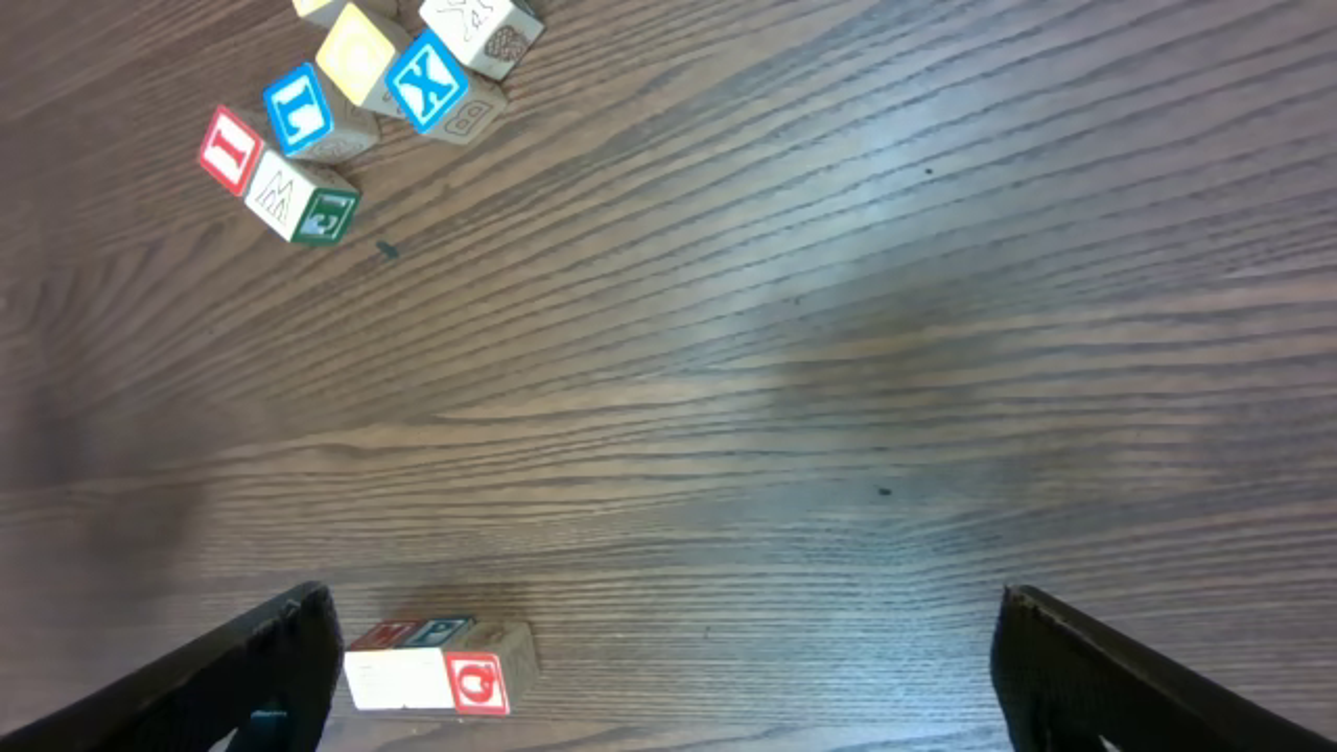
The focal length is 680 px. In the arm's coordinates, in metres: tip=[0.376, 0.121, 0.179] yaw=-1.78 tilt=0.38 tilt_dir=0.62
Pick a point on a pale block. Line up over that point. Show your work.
Pale block: at (364, 44)
Spot straight below the gripper: (798, 384)
Error right in the image ≈ -0.175 m
Error up in the image ≈ 0.135 m
Image right, in the arm's axes = (cos(yaw), sin(yaw)) = (cos(-1.78), sin(-1.78)) = (-0.208, -0.978)
Image up, in the arm's axes = (-sin(yaw), cos(yaw)) = (0.978, -0.208)
Move = error right × image right + error up × image up = -0.175 × (-0.208, -0.978) + 0.135 × (0.978, -0.208) = (0.168, 0.143) m
New position = tip + move = (0.376, 0.121) + (0.168, 0.143) = (0.544, 0.264) m
Length of the move = √(0.168² + 0.143²) = 0.221 m
Already lined up (within 0.02 m)? 0.221 ≥ 0.02, so no
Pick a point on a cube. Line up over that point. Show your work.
Cube: at (448, 97)
Spot straight below the gripper: (798, 384)
Error right in the image ≈ -0.137 m
Error up in the image ≈ 0.112 m
Image right, in the arm's axes = (cos(yaw), sin(yaw)) = (cos(-1.78), sin(-1.78)) = (-0.208, -0.978)
Image up, in the arm's axes = (-sin(yaw), cos(yaw)) = (0.978, -0.208)
Move = error right × image right + error up × image up = -0.137 × (-0.208, -0.978) + 0.112 × (0.978, -0.208) = (0.138, 0.111) m
New position = tip + move = (0.376, 0.121) + (0.138, 0.111) = (0.514, 0.232) m
Length of the move = √(0.138² + 0.111²) = 0.177 m
Already lined up (within 0.02 m)? 0.177 ≥ 0.02, so no
